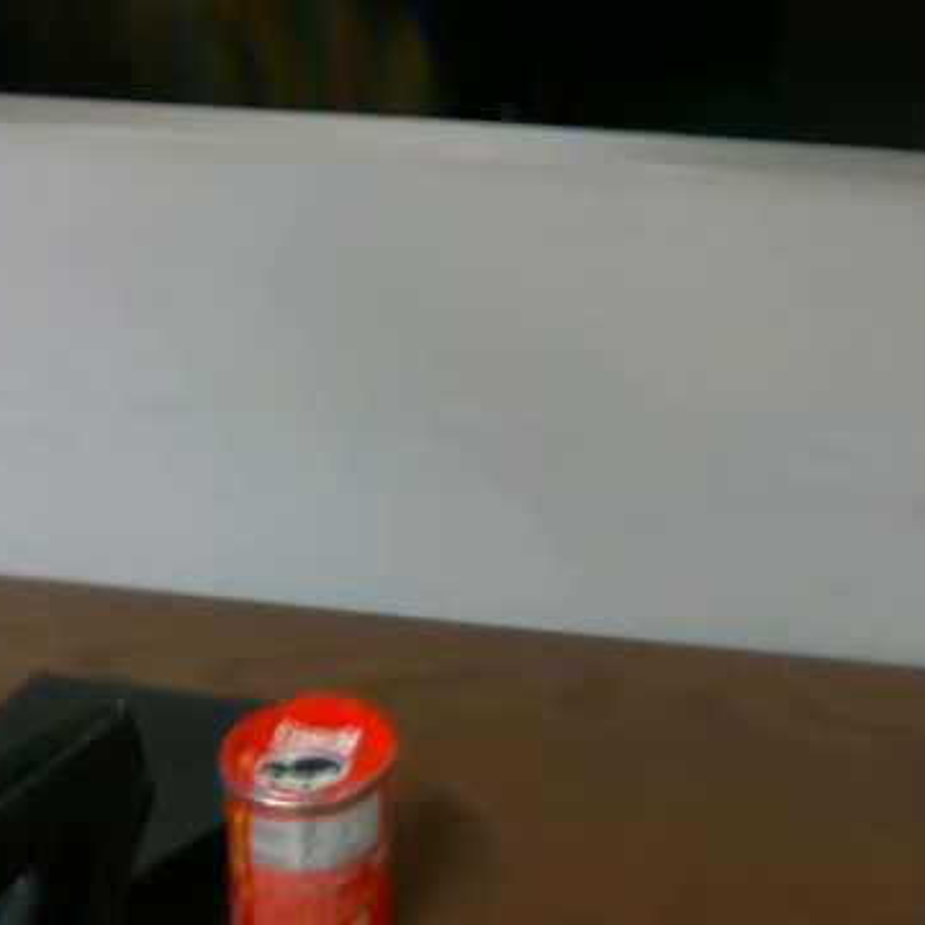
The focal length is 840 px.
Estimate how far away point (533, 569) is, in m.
0.654
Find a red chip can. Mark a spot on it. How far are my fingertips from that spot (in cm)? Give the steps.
Where the fingertips would meet: at (533, 765), depth ≈ 9.5 cm
Red chip can: at (304, 759), depth ≈ 34.0 cm
Ahead = object depth - fingertip depth = 34.0 - 9.5 = 24.5 cm
Right of the fingertips ≈ -9.4 cm
Down from the fingertips ≈ 8.8 cm
Distance = √(ahead² + right² + down²) = √(24.5² + (-9.4)² + 8.8²) = 27.7 cm
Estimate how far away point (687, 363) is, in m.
0.602
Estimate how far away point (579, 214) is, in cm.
58.3
